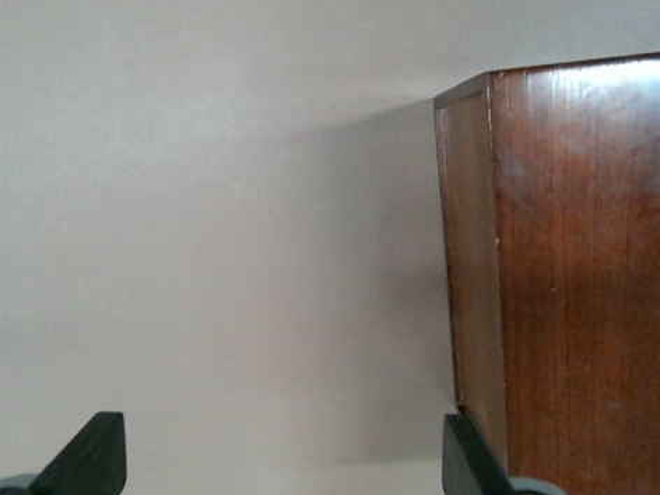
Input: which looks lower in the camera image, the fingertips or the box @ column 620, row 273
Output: the fingertips
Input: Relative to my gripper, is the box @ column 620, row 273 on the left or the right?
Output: right
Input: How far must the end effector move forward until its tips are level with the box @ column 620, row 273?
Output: about 211 millimetres
